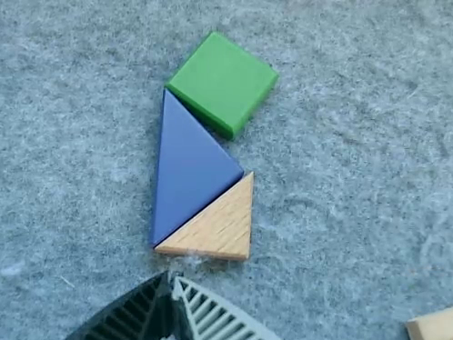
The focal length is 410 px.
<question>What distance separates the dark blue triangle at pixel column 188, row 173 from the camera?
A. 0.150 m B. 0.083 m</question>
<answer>A</answer>
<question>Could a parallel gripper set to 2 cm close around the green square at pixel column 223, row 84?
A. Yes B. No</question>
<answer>B</answer>
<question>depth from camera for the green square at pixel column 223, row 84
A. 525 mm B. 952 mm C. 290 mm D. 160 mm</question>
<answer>D</answer>
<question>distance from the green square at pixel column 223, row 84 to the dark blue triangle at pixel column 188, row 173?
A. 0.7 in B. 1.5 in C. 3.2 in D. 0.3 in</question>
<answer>B</answer>
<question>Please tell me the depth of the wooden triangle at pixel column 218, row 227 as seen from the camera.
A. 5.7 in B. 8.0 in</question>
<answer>A</answer>
